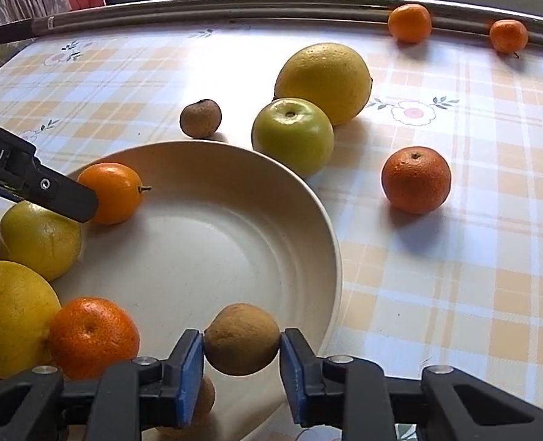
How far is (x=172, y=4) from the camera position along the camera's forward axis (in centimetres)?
45.7

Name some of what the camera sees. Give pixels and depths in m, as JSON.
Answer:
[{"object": "plate", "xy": [302, 216], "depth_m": 0.216}, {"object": "large lemon", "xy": [324, 81], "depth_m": 0.259}, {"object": "table", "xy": [517, 252], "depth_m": 0.207}, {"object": "tangerine", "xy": [416, 179], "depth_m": 0.217}, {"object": "brown fruit", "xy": [241, 338], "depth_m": 0.129}, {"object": "green apple", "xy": [293, 134], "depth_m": 0.238}]

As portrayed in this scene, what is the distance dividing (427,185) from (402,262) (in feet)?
0.130

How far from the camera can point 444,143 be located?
26.9cm

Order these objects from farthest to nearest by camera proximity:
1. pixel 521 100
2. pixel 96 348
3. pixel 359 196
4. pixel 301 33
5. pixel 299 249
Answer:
pixel 301 33
pixel 521 100
pixel 359 196
pixel 299 249
pixel 96 348

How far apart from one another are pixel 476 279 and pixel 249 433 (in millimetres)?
127

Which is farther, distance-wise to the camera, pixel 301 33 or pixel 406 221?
pixel 301 33

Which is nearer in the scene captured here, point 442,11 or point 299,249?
point 299,249

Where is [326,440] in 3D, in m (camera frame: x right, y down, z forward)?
(0.022, 0.084, 0.161)

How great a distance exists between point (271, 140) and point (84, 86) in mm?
251

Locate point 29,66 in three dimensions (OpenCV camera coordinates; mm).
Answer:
(-286, -187, 468)

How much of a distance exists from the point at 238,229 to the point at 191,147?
58 mm

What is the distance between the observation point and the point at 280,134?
0.239 metres

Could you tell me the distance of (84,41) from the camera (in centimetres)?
48.4

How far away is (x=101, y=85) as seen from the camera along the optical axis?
391mm

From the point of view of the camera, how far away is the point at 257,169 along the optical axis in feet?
0.785

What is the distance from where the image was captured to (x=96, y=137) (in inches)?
12.93

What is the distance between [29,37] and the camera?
546mm
